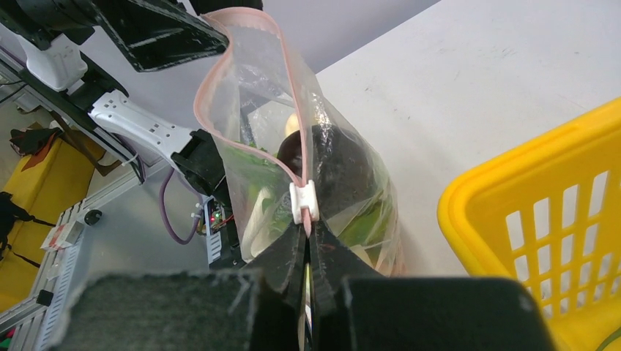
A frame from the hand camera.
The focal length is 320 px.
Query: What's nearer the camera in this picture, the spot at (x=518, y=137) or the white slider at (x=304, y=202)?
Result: the white slider at (x=304, y=202)
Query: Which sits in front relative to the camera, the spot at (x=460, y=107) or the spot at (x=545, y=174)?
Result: the spot at (x=545, y=174)
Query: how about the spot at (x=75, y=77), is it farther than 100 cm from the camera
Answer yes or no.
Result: no
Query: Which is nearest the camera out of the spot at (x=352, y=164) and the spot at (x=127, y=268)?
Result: the spot at (x=352, y=164)
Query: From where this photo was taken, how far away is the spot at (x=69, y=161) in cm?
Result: 286.4 cm
